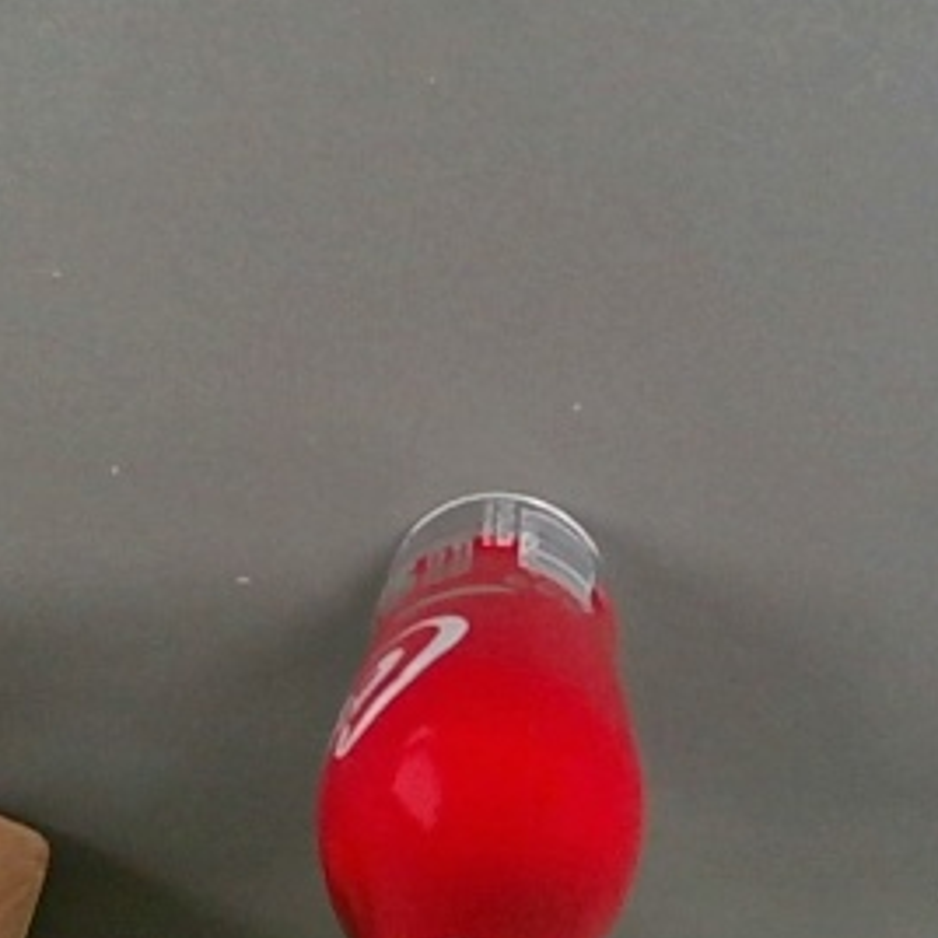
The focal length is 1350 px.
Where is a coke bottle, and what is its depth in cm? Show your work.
Position in the image: (481, 859)
Edge pixels: (320, 852), (619, 908)
Size in pixels = √((619 - 320)² + (908 - 852)²) = 304 px
Physical size ≈ 4.4 cm
Depth = focal length · physical size / size in pixels = 1350 · 4.4 / 304 = 19.5 cm
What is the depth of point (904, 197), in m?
0.289
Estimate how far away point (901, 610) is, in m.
0.315
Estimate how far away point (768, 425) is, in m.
0.303
